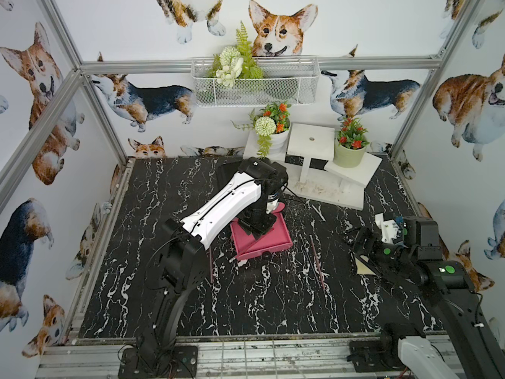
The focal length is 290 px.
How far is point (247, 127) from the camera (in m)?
0.927
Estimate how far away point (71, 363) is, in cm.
76.5
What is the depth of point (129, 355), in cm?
75.7
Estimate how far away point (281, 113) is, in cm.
90.3
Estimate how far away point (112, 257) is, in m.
0.950
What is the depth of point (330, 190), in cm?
110.4
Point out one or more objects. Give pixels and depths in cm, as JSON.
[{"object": "white wire basket", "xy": [289, 76], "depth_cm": 95.5}, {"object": "green pot red flowers", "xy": [351, 141], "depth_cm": 90.7}, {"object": "green fern with white flowers", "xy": [233, 63], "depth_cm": 80.2}, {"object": "red pencil right group", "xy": [318, 268], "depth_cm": 91.7}]
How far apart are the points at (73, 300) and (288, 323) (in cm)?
67.6
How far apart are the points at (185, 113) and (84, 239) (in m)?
0.576
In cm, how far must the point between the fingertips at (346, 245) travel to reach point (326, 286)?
19.4
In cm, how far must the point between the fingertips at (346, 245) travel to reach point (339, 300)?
20.7
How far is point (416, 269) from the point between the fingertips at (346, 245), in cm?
22.2
